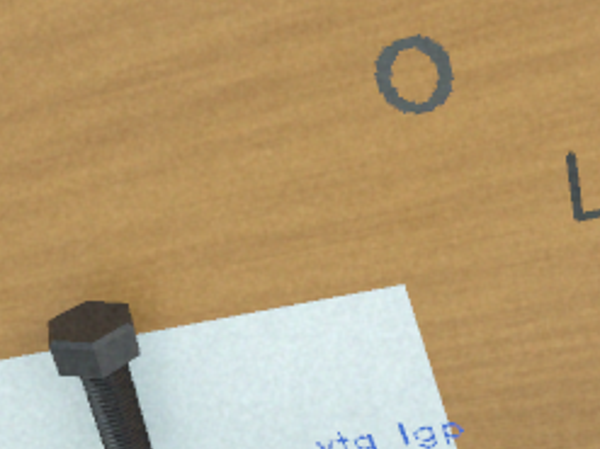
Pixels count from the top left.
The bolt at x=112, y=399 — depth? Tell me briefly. The bolt at x=112, y=399 sits about 0.171 m away.
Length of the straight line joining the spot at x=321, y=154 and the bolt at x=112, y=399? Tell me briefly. Straight line: 0.088 m.
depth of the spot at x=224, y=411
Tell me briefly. About 0.187 m from the camera.
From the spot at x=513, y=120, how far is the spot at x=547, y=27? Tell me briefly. Approximately 0.019 m.
